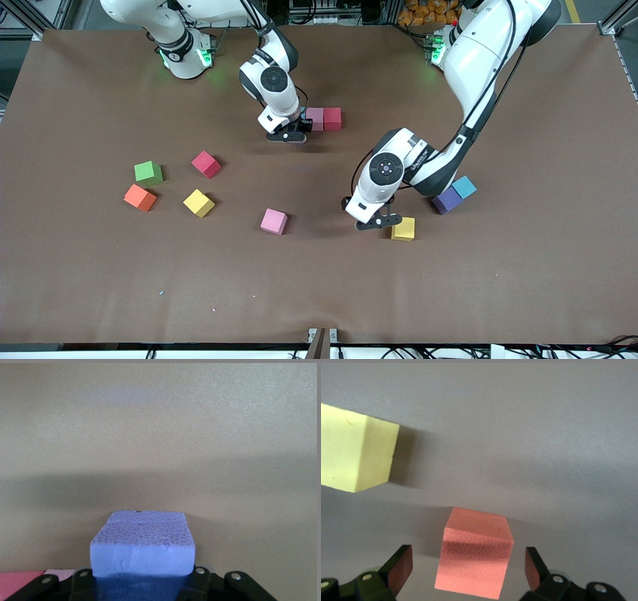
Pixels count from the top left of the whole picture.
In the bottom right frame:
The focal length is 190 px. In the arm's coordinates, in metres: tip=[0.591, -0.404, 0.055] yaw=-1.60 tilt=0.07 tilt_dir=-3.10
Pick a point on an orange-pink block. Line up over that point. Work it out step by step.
Orange-pink block: pixel (474, 556)
Where the gripper would land: (468, 556)
Error right in the picture: about 0.005 m
Error up in the picture: about 0.001 m
Picture right, in the arm's axes = (cos(yaw), sin(yaw)) = (cos(-1.60), sin(-1.60)) = (-0.029, -1.000)
Picture up, in the arm's axes = (-sin(yaw), cos(yaw)) = (1.000, -0.029)
Move = error right * picture right + error up * picture up = 0.005 * (-0.029, -1.000) + 0.001 * (1.000, -0.029) = (0.001, -0.005) m
New position = tip + move = (0.591, -0.404) + (0.001, -0.005) = (0.592, -0.409) m
Length of the move = sqrt(0.001^2 + (-0.005)^2) = 0.005 m
Lined up already (within 0.02 m)? 0.005 < 0.02, so yes
